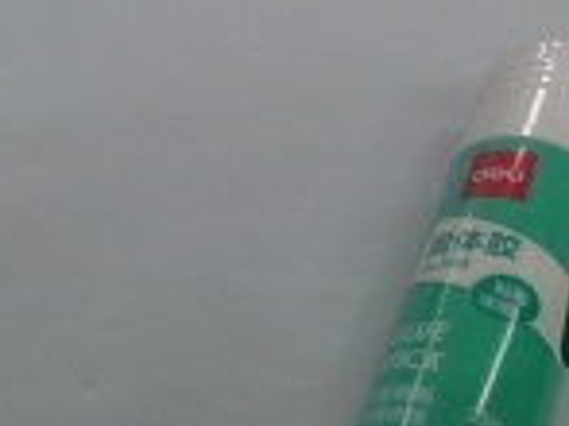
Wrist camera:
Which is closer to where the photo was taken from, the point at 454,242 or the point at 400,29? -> the point at 454,242
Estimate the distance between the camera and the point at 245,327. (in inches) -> 5.7 in
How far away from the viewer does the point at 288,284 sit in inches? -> 5.9 in
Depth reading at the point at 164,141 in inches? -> 6.5 in
